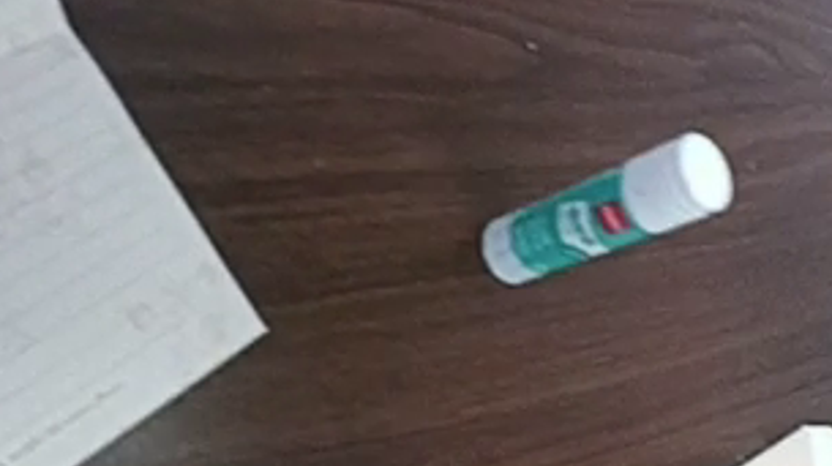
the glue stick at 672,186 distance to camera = 24.7 centimeters
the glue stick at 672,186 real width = 2.3 centimeters
